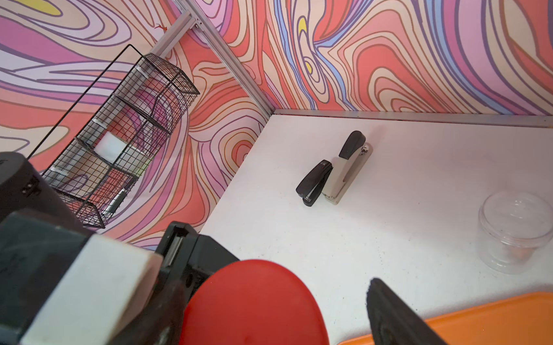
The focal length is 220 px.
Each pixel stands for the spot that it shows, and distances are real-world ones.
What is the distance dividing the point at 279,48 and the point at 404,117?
35.6cm

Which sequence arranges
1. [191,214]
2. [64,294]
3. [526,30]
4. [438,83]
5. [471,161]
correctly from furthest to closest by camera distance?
1. [191,214]
2. [438,83]
3. [471,161]
4. [526,30]
5. [64,294]

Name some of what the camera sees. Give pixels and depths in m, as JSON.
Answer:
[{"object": "uncapped jar", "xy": [517, 233], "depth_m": 0.217}, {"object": "red lid", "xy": [253, 309], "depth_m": 0.094}]

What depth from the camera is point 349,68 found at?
50.5 cm

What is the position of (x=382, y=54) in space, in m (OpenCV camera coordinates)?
(0.215, -0.223, 0.433)

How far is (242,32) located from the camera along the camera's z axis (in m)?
0.61

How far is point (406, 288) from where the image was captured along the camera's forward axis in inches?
13.23

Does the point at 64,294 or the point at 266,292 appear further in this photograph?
the point at 266,292

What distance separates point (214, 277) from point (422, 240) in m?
0.37

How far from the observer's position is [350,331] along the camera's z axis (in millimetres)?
351

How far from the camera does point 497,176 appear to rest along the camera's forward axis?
0.34 metres

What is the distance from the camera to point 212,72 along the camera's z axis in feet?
2.29

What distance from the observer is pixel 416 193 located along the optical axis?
39.4cm

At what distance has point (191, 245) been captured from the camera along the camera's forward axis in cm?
15.3

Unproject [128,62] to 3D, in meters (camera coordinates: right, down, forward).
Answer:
(-0.374, -0.260, 0.551)

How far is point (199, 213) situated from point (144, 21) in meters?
0.55

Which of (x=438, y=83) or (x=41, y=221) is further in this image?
(x=438, y=83)

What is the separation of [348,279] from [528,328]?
0.699ft
